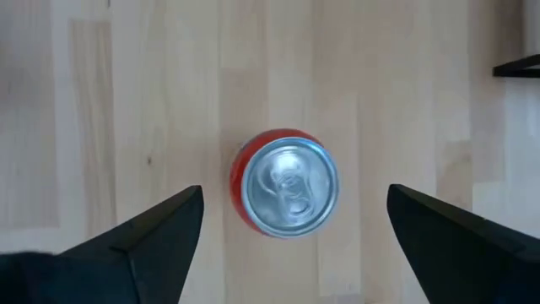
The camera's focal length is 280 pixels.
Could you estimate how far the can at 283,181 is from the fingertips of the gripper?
Looks like 0.038 m.
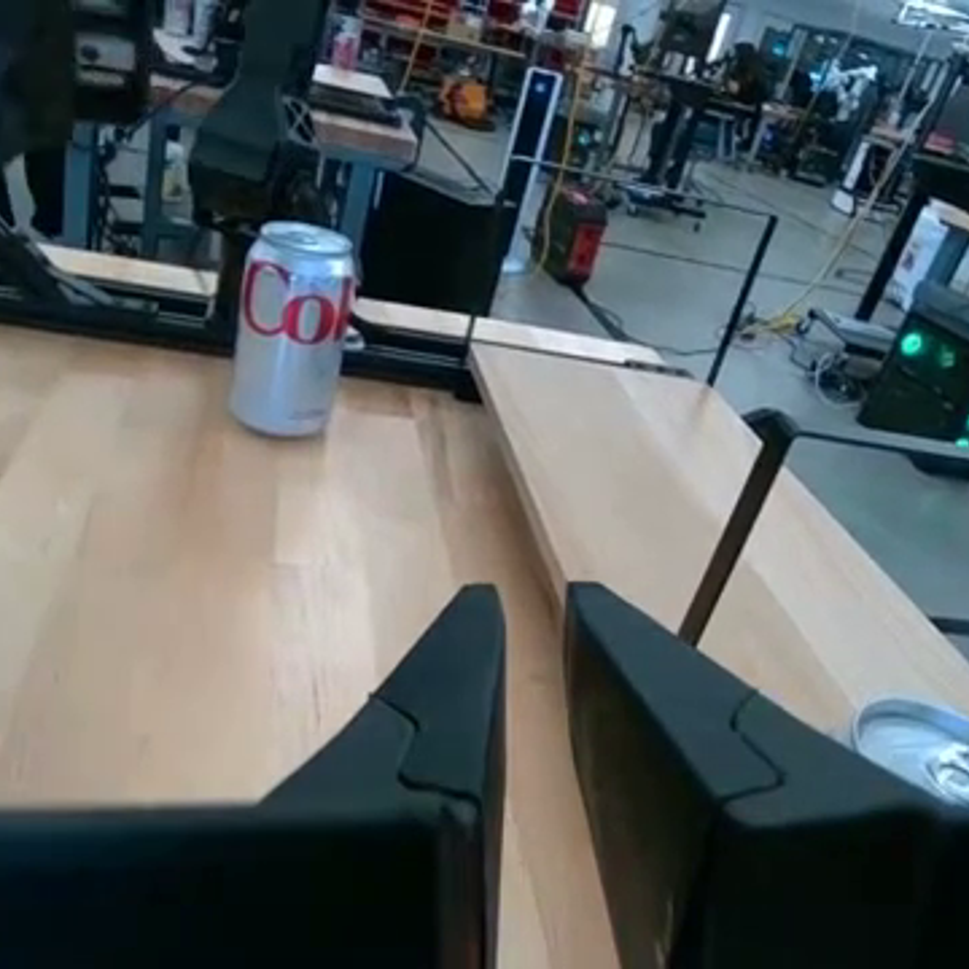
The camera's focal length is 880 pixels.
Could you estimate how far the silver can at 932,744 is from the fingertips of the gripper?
Looks like 0.173 m.
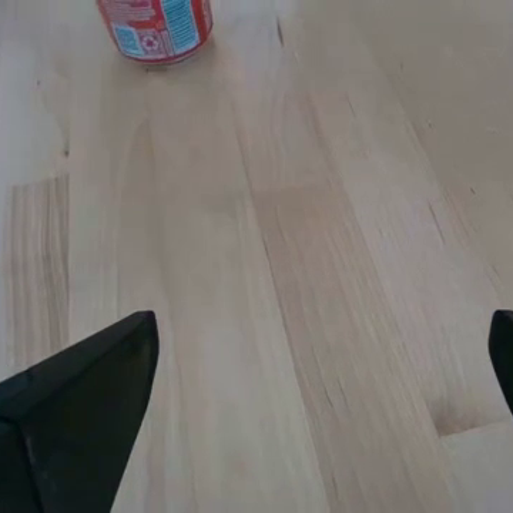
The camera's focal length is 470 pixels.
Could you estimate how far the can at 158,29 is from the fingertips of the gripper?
Looks like 0.239 m.
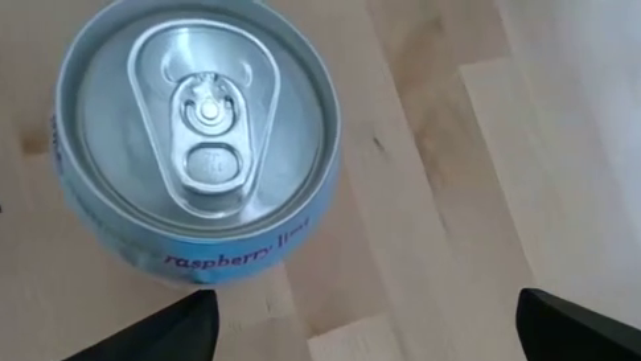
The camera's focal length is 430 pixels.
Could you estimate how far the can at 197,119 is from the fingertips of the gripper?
Looks like 0.061 m.
